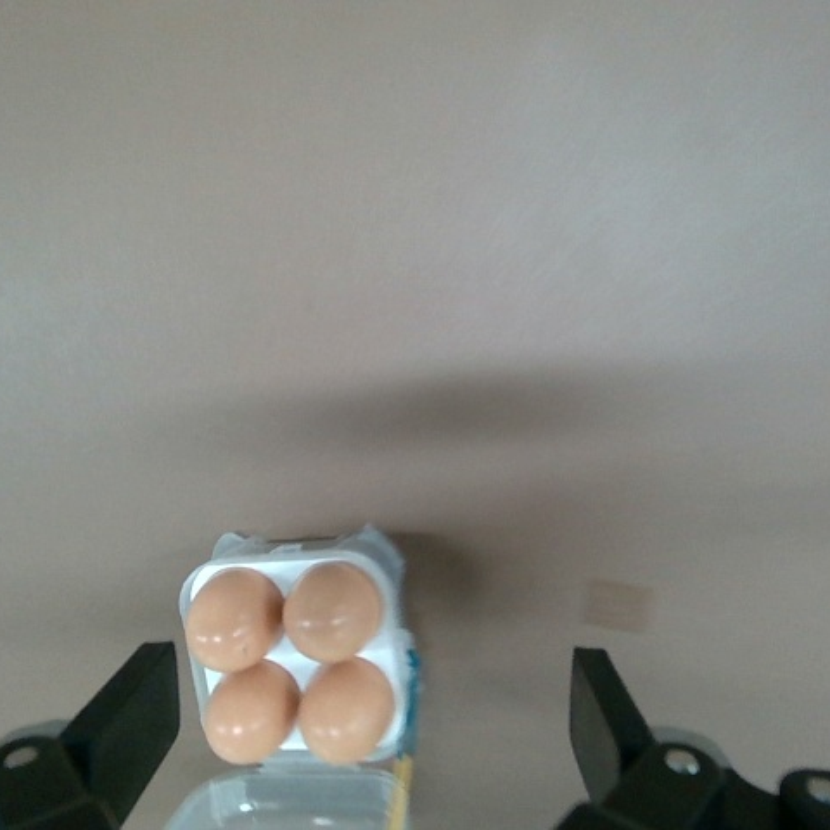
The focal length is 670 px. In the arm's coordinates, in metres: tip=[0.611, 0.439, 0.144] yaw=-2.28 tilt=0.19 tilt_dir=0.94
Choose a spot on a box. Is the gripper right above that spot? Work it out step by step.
Box: pixel (407, 668)
Going straight down, the gripper lands at: (461, 501)
Offset right in the picture ≈ -0.021 m
Offset up in the picture ≈ -0.069 m
Picture right, in the arm's axes = (cos(yaw), sin(yaw)) = (cos(-2.28), sin(-2.28)) = (-0.651, -0.759)
Picture up, in the arm's axes = (-sin(yaw), cos(yaw)) = (0.759, -0.651)
Move = offset right × picture right + offset up × picture up = -0.021 × (-0.651, -0.759) + (-0.069) × (0.759, -0.651) = (-0.039, 0.061) m
New position = tip + move = (0.611, 0.439) + (-0.039, 0.061) = (0.572, 0.500) m
Distance to move = √((-0.039)² + 0.061²) = 0.072 m
Lined up (within 0.02 m)? 0.072 ≥ 0.02, so no
